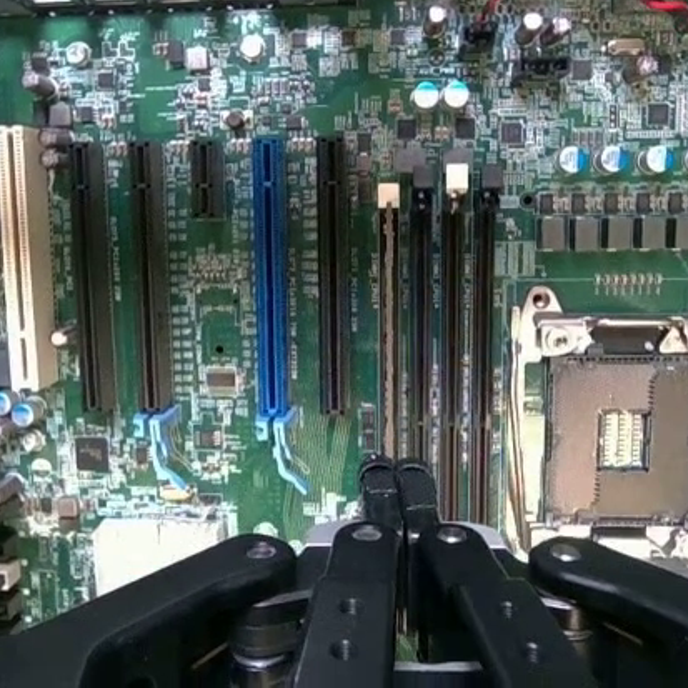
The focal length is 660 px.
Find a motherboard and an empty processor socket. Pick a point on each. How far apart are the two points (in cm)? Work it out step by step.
Motherboard: pixel (225, 322), depth: about 22.3 cm
Empty processor socket: pixel (623, 428), depth: about 21.7 cm
Gap in the image plane: about 13.8 cm
Depth gap = 22.3 - 21.7 = 0.6 cm
Straight-line distance = sqrt(gap in the image plane^2 + depth gap^2) = sqrt(13.8^2 + 0.6^2) = 13.8 cm
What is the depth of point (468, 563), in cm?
10.1
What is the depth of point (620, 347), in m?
0.214
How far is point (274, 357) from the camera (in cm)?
21.8
